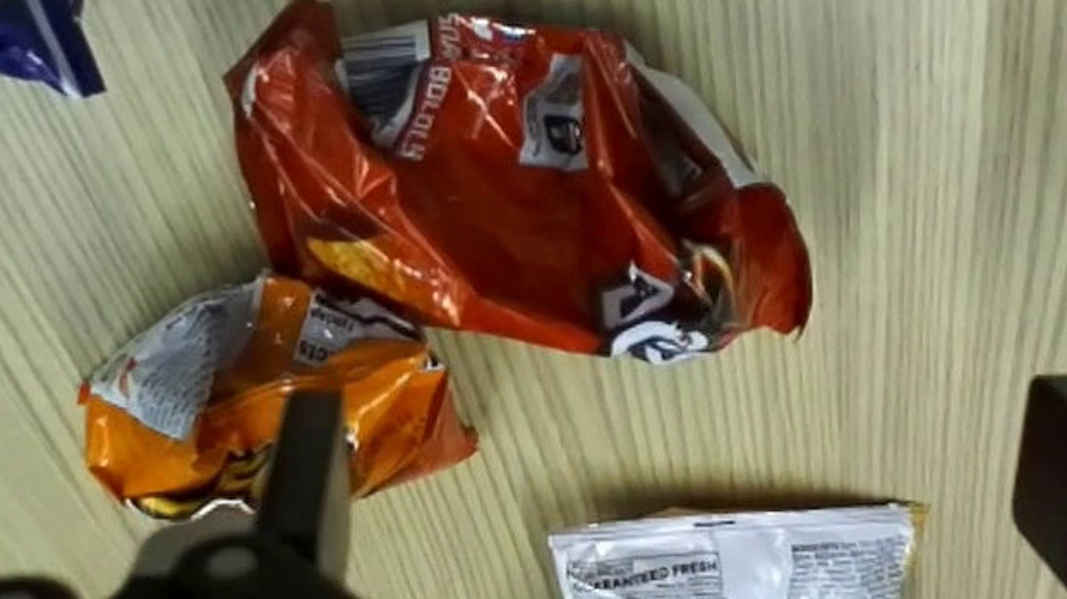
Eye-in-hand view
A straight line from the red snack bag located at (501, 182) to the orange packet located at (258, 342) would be 8 cm long.
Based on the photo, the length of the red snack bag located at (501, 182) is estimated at 12 cm.
